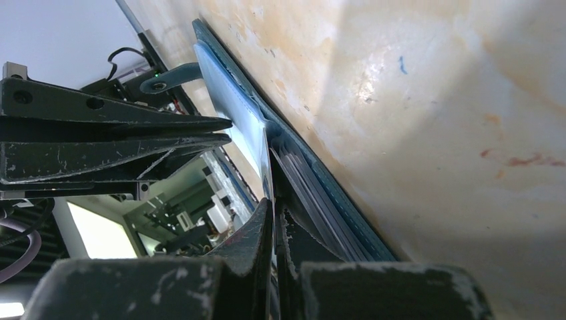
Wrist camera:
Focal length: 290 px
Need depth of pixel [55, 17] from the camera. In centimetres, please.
59.4 centimetres.
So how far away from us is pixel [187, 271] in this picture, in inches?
1.3 inches.
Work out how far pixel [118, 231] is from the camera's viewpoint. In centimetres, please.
488.0 centimetres.
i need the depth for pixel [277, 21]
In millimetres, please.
84 millimetres.
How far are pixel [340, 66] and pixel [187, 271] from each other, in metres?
0.058 metres.
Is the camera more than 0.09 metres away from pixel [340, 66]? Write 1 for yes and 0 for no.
0
